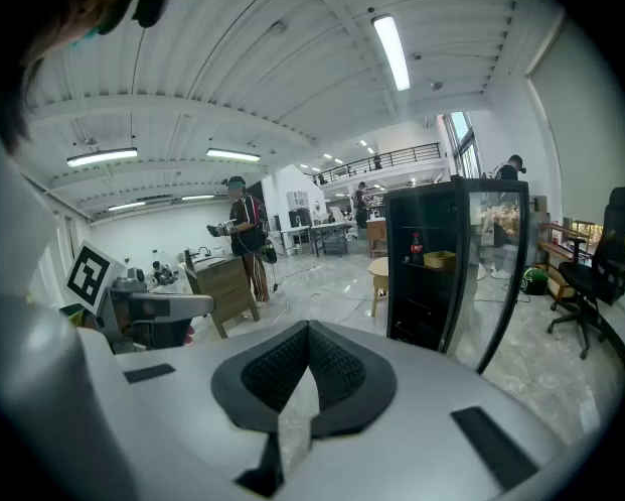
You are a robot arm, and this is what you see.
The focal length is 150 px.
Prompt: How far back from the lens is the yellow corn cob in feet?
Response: yellow corn cob not visible

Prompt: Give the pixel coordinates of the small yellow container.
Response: (440, 260)

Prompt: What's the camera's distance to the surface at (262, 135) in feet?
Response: 8.3 ft

